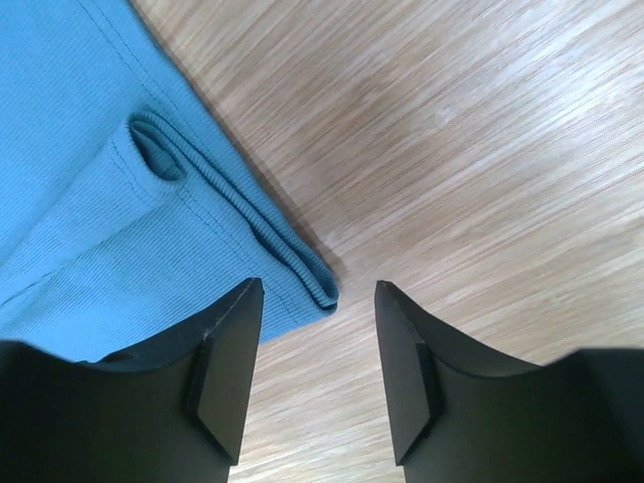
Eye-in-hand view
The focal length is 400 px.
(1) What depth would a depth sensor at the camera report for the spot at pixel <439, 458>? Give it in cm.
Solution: about 7.3 centimetres
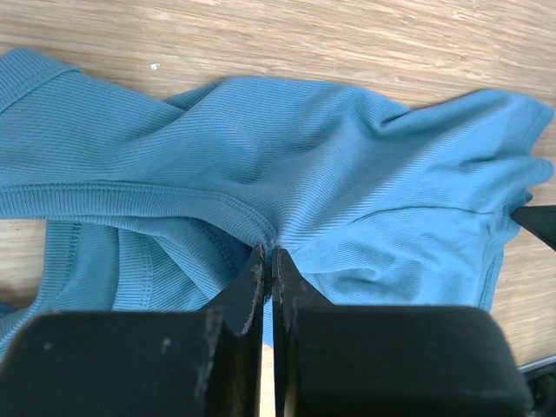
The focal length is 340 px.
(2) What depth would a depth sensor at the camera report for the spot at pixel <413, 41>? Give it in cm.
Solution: about 24.9 centimetres
